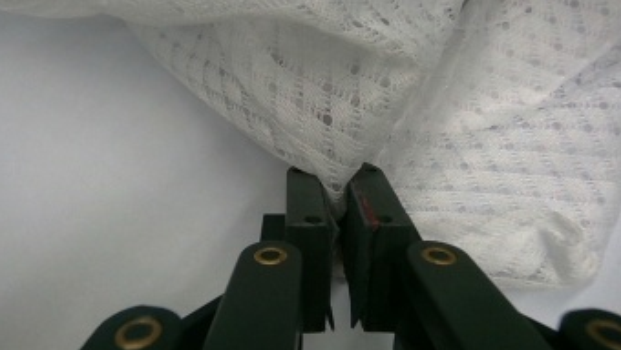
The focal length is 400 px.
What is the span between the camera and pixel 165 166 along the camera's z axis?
11.9 centimetres

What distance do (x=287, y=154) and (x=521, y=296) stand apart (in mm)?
64

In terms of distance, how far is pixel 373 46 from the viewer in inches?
3.06

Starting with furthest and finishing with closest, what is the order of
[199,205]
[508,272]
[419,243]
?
[199,205] → [508,272] → [419,243]

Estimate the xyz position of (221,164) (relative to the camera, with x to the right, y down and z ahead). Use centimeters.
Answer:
(-2.7, -0.3, 11.9)

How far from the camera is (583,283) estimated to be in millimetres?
106

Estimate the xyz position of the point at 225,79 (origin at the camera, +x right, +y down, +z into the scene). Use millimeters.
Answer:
(-20, -23, 92)

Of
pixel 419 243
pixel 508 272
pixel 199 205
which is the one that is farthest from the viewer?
pixel 199 205

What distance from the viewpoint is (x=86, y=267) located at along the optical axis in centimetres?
10.9

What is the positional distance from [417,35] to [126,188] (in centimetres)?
9.1

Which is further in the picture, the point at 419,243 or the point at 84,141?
the point at 84,141

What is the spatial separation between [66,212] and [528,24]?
0.158 m

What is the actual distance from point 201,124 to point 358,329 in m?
0.076

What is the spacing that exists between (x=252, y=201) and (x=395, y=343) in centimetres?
5.7

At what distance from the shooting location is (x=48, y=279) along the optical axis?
0.355 feet

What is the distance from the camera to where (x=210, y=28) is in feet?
0.307

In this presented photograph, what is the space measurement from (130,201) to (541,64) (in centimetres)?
13.5

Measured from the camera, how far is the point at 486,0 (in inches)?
5.26

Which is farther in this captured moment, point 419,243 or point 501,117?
point 501,117

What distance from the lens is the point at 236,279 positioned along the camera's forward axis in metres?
0.062

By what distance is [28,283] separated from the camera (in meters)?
0.108

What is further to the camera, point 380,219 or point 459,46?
point 459,46

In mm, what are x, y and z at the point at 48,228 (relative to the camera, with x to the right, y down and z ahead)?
(-78, 16, 113)
